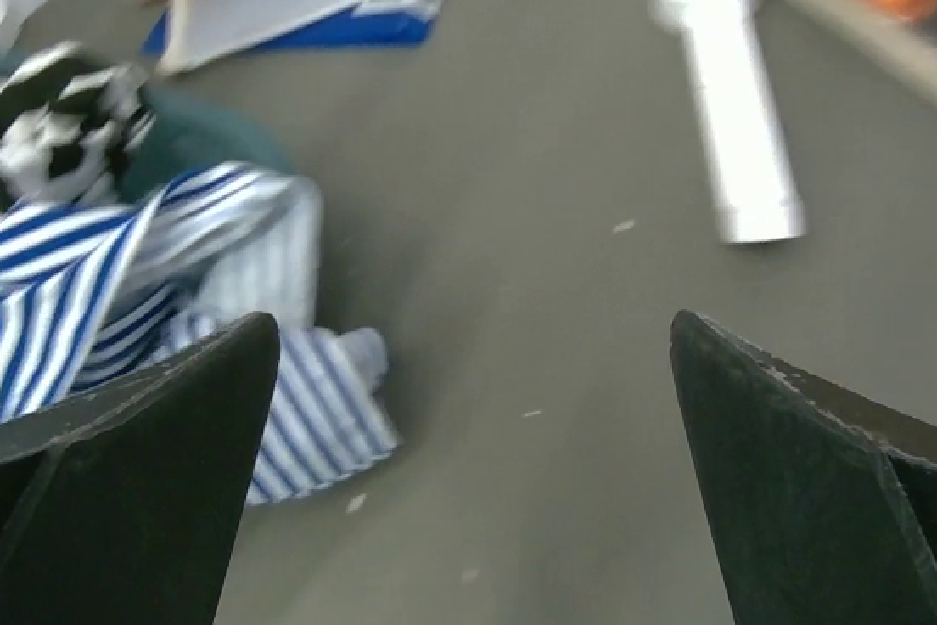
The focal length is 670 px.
Of the two upright gridlines in a rule-of-thirds overlay, which one, left or right, is closer to the striped cloth near column 80, row 294?
1) right
2) left

2) left

Because of the striped cloth near column 80, row 294, which side of the frame is the risky lane, right or left?
1) right
2) left

2) left

